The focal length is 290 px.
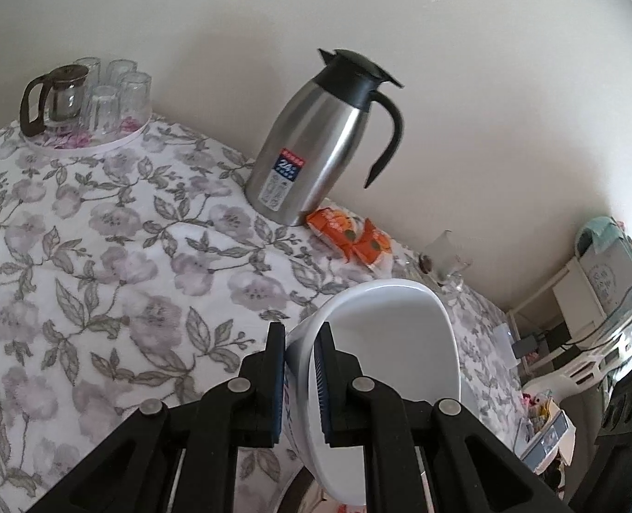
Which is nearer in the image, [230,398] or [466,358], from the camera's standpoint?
[230,398]

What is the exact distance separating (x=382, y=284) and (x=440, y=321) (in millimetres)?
50

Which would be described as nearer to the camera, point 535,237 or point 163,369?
point 163,369

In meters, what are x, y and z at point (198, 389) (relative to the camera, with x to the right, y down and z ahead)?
(-0.112, 0.130, 0.236)

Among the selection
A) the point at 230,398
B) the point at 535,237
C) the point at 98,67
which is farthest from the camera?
the point at 535,237

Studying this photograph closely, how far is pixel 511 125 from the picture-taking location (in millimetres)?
423

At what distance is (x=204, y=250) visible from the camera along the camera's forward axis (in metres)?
0.339

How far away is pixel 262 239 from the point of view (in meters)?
0.402

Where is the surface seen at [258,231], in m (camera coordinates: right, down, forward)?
(-0.083, -0.037, 0.410)

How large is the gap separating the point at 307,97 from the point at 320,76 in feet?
0.112

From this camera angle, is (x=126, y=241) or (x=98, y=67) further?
(x=98, y=67)

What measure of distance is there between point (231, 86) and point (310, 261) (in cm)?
35.8

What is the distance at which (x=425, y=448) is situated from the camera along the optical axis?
6.3 cm

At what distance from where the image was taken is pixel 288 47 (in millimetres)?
394

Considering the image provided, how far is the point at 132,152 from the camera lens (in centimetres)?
37.2

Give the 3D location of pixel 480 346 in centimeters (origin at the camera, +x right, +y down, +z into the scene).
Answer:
(36.5, 19.4, 52.8)

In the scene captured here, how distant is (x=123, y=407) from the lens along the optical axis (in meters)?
0.185

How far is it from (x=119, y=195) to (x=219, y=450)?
0.384 m

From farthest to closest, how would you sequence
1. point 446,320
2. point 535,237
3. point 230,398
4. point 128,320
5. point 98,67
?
point 535,237
point 98,67
point 128,320
point 446,320
point 230,398

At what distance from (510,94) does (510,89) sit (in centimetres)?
1.2

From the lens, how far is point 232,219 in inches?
15.68

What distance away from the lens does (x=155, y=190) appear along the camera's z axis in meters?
0.354
